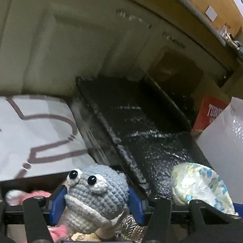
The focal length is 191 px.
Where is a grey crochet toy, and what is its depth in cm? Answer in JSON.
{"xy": [95, 198], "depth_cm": 12.5}
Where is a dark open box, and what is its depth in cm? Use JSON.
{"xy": [27, 181], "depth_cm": 22.8}
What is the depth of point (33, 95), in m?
0.428
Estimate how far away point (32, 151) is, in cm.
33.4
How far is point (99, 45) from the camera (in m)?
0.399
